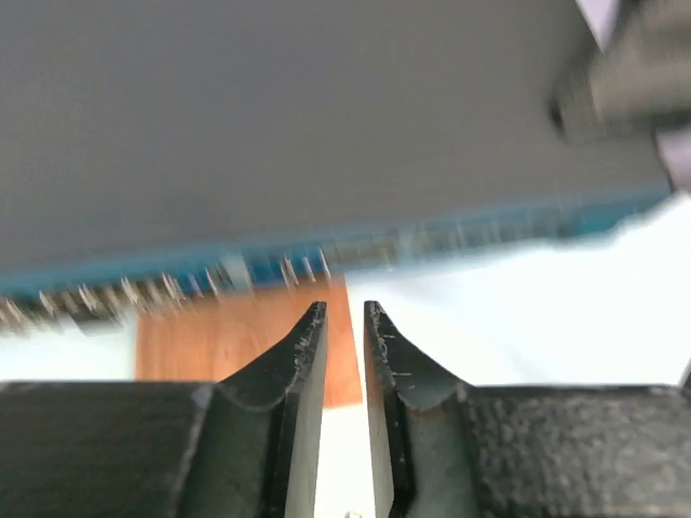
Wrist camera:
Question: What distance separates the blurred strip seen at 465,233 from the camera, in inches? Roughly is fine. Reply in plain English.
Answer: The blurred strip seen at 465,233 appears at a camera distance of 7 inches.

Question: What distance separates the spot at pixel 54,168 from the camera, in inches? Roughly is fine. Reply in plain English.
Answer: The spot at pixel 54,168 appears at a camera distance of 6 inches.

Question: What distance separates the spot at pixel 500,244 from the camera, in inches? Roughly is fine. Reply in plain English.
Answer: The spot at pixel 500,244 appears at a camera distance of 7 inches.

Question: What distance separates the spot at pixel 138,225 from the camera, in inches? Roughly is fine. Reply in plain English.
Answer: The spot at pixel 138,225 appears at a camera distance of 6 inches.

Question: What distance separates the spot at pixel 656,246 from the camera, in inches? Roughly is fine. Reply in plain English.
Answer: The spot at pixel 656,246 appears at a camera distance of 19 inches.

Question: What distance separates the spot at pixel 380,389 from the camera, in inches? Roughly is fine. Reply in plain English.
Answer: The spot at pixel 380,389 appears at a camera distance of 3 inches.

